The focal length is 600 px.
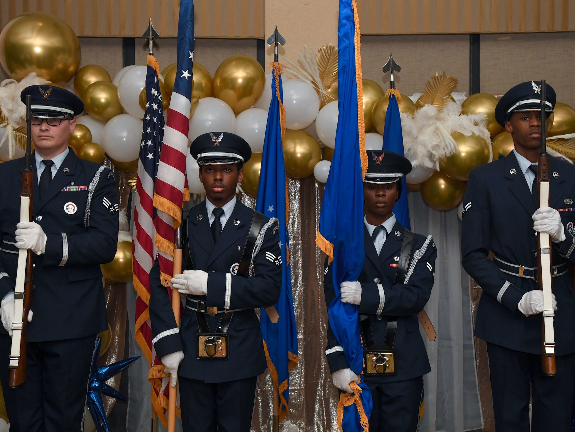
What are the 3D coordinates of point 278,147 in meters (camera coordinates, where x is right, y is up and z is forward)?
(-0.05, 0.39, 3.41)

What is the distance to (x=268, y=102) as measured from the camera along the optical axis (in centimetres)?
383

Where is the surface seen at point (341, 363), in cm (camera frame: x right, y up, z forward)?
(22, -61, 245)

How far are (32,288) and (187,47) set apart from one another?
4.35 ft

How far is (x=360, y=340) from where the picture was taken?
2.47m

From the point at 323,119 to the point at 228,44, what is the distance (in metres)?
1.51

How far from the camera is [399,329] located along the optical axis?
2585 mm

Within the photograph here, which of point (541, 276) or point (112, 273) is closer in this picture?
point (541, 276)

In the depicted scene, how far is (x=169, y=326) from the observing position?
2427 millimetres

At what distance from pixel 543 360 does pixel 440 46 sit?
3.13 m

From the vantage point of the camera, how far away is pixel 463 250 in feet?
8.62

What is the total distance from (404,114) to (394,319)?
5.07 ft

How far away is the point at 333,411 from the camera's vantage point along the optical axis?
13.5 ft

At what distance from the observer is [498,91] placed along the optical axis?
15.5 ft

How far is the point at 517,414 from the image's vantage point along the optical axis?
8.11 ft

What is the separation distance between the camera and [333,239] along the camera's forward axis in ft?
8.53

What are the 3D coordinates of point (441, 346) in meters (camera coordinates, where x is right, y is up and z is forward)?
(1.08, -0.91, 4.17)

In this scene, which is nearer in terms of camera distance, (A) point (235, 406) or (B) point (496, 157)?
(A) point (235, 406)

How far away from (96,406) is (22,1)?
121 inches

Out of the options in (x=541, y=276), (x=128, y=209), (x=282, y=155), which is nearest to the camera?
(x=541, y=276)

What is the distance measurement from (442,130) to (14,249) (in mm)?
2406

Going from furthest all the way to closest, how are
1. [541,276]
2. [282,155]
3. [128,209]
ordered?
[128,209] → [282,155] → [541,276]

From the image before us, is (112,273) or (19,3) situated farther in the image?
(19,3)
